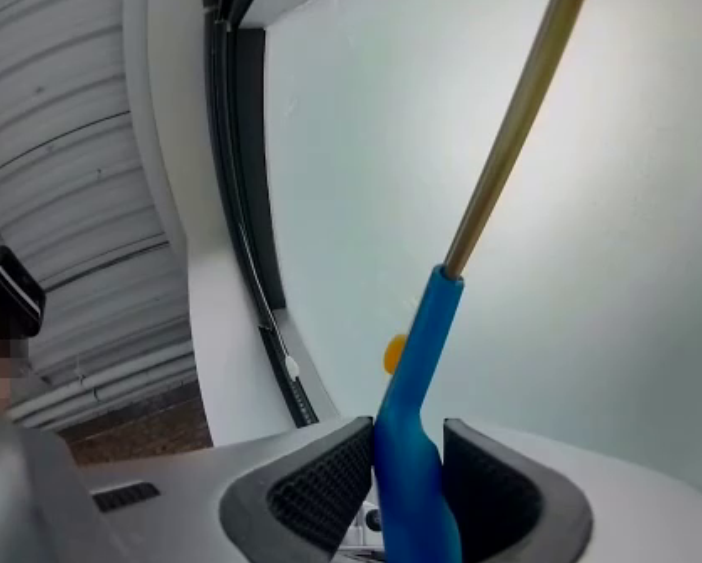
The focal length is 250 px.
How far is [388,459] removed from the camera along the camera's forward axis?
9.1cm

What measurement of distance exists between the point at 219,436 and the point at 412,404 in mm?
755

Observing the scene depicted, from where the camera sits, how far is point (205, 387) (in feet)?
2.347

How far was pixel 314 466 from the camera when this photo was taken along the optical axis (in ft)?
0.220

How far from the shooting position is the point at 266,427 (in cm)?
64.1

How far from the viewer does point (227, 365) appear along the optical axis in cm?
76.5

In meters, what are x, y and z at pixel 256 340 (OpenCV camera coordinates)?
(-0.314, 0.187, 0.825)

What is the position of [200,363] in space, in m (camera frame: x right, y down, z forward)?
(-0.486, 0.249, 0.764)

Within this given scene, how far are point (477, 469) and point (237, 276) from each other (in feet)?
3.506

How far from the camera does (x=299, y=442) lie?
0.250ft

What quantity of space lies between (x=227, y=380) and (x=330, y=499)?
78.7 centimetres

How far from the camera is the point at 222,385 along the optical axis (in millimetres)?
721

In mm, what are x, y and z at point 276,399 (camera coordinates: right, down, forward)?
(-224, 330, 697)

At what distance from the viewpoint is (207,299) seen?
0.929 metres

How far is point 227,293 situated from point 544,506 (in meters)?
1.051

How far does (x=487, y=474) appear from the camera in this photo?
0.060 m

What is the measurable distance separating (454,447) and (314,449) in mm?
52
